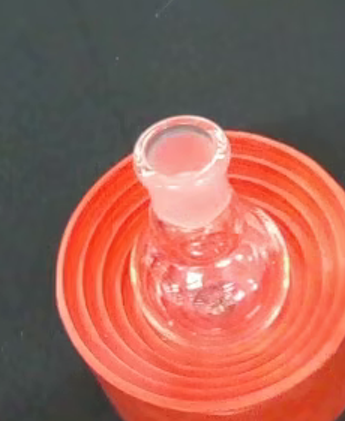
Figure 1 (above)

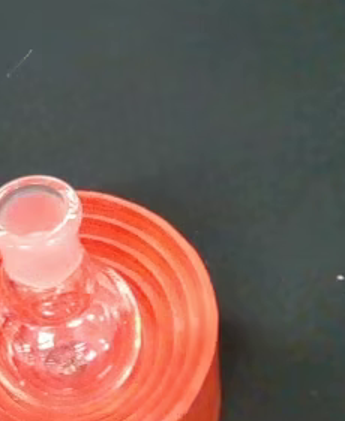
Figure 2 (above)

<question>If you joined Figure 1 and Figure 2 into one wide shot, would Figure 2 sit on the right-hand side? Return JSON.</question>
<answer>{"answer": "yes"}</answer>
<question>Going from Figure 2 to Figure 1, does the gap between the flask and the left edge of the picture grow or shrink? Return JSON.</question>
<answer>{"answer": "grow"}</answer>
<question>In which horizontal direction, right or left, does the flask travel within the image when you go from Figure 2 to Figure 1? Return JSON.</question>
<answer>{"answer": "right"}</answer>
